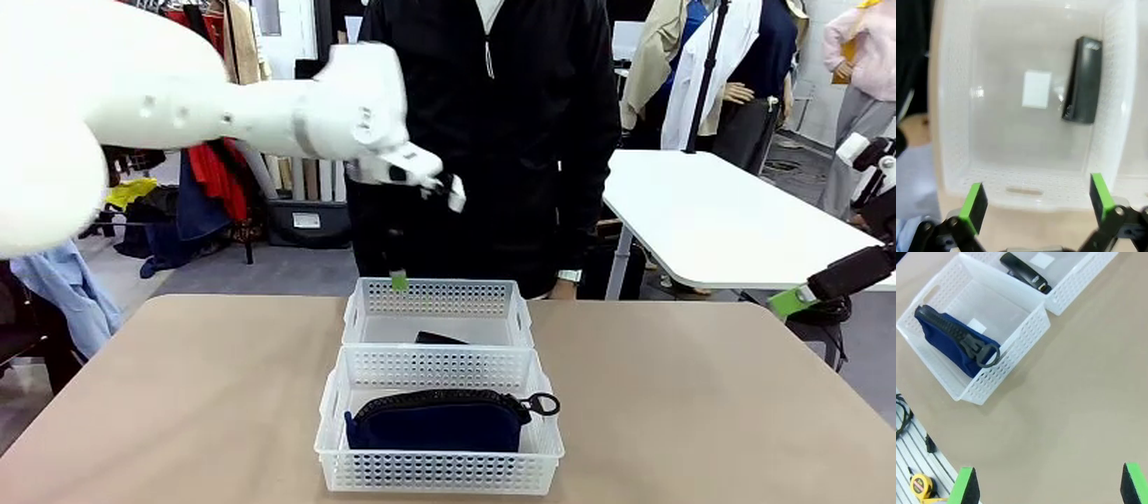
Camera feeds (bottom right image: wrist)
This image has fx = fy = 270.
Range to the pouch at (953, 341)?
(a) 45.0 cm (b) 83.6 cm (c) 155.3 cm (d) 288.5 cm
(a) 45.0 cm
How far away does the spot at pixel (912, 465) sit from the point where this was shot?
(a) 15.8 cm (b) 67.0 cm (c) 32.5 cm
(b) 67.0 cm
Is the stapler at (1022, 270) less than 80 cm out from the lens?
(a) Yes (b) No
(a) Yes
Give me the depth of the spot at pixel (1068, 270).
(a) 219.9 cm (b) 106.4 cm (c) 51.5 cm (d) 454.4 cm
(c) 51.5 cm
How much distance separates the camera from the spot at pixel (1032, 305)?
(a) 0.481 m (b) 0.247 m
(a) 0.481 m
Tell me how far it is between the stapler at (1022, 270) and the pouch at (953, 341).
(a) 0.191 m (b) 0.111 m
(a) 0.191 m
